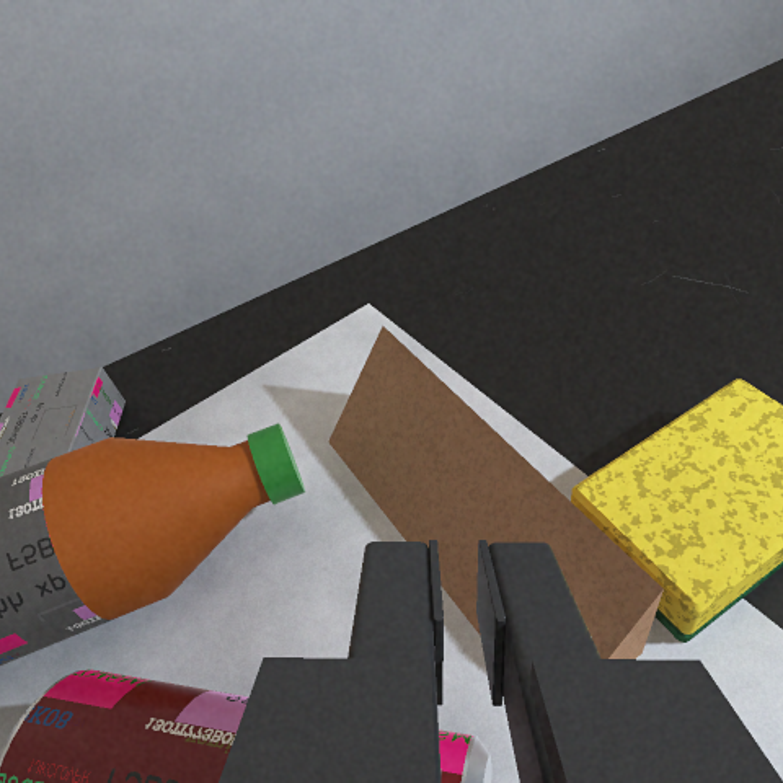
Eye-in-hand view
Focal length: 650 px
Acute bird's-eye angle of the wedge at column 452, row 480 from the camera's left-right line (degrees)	57
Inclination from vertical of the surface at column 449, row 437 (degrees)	40
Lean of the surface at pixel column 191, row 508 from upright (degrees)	34
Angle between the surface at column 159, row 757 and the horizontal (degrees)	5
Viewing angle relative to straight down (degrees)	44
